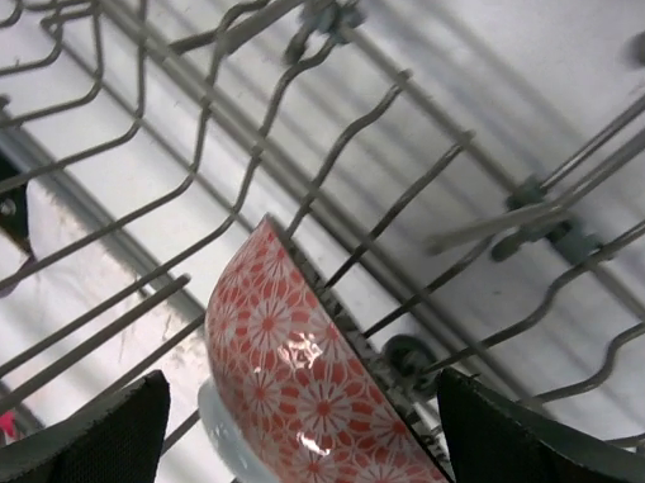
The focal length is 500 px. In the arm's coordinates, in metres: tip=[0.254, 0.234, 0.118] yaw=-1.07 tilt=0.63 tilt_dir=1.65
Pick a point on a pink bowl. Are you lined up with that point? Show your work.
Pink bowl: pixel (312, 388)
Spot straight below the gripper: (304, 365)
Error right in the image ≈ 0.015 m
Error up in the image ≈ 0.016 m, ignoring height (the point only appears below the landing spot because of the viewpoint)
Image right, in the arm's axes = (cos(yaw), sin(yaw)) = (cos(-1.07), sin(-1.07)) = (0.480, -0.877)
Image up, in the arm's axes = (-sin(yaw), cos(yaw)) = (0.877, 0.480)
Move = error right * image right + error up * image up = 0.015 * (0.480, -0.877) + 0.016 * (0.877, 0.480) = (0.021, -0.005) m
Goal = tip + move = (0.254, 0.234) + (0.021, -0.005) = (0.275, 0.229) m
Length of the move = sqrt(0.021^2 + (-0.005)^2) = 0.022 m
Lined up (within 0.02 m)? 0.022 >= 0.02, so no
